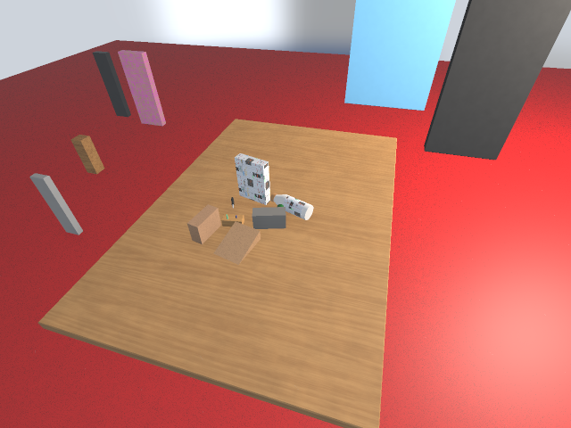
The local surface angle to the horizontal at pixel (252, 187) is 90 degrees.
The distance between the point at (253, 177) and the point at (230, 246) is 24 centimetres.
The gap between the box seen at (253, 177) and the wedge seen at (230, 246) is 14 centimetres.
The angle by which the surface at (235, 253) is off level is 16 degrees.
